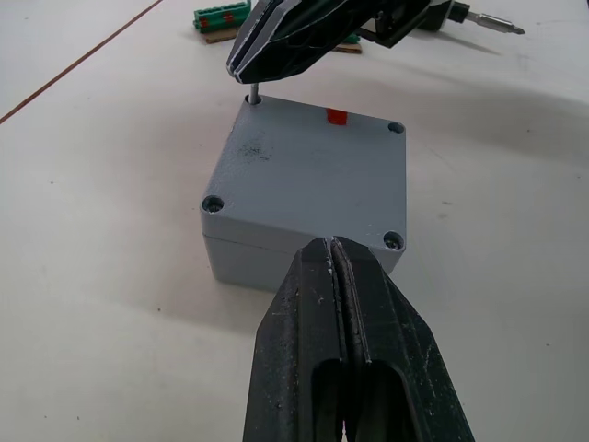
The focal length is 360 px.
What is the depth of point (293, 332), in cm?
6.3
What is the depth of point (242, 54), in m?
0.148
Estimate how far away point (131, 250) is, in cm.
17.5
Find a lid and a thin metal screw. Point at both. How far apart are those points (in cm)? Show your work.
Lid: at (307, 170), depth ≈ 14.5 cm
Thin metal screw: at (251, 95), depth ≈ 15.9 cm
Gap across the image ≈ 4.2 cm
Depth gap = 15.9 - 14.5 = 1.4 cm
Total distance = √(gap across the image² + depth gap²) = √(4.2² + 1.4²) = 4.4 cm
